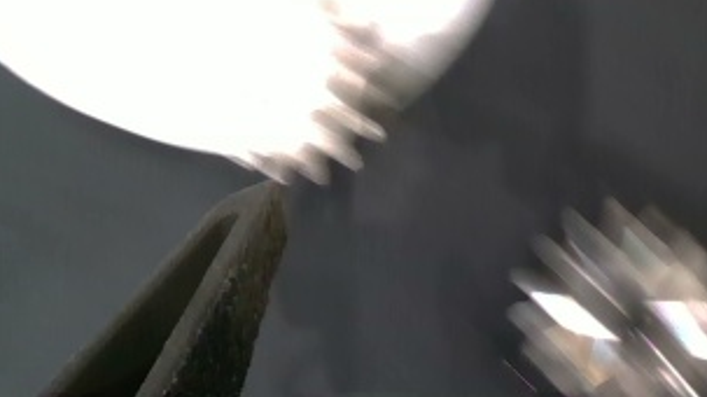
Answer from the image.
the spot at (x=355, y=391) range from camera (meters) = 0.219
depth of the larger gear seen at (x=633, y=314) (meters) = 0.199
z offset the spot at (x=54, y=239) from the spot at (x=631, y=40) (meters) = 0.040
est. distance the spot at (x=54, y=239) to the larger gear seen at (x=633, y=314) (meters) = 0.160
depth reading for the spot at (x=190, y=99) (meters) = 0.203
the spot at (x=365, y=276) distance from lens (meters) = 0.211
